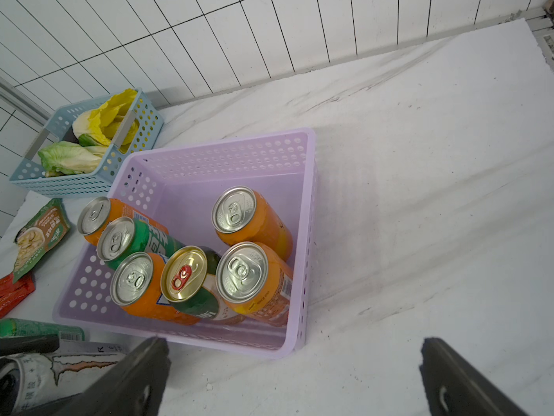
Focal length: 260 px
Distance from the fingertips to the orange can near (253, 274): 153mm.
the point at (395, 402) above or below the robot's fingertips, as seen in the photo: Below.
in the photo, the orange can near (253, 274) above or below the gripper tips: Above.
